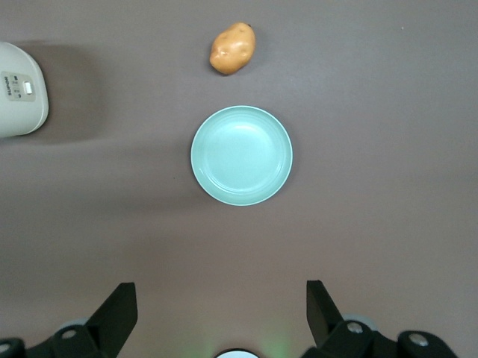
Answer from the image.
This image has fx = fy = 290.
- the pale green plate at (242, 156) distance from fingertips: 42.1 centimeters.
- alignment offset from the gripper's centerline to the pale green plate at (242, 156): Right: 0.7 centimeters and up: 4.6 centimeters.
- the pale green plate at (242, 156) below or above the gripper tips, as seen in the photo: Above.
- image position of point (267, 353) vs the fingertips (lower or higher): Lower.
